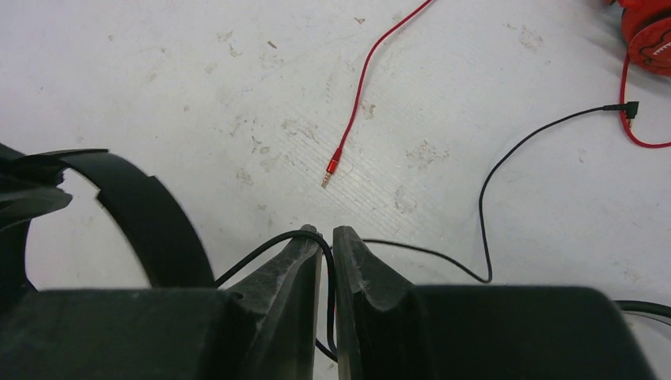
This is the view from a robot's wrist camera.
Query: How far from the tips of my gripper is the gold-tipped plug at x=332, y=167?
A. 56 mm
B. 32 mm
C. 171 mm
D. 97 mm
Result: C
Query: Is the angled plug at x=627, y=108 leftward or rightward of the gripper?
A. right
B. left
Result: A
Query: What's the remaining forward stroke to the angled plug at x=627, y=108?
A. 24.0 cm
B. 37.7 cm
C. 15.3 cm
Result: C
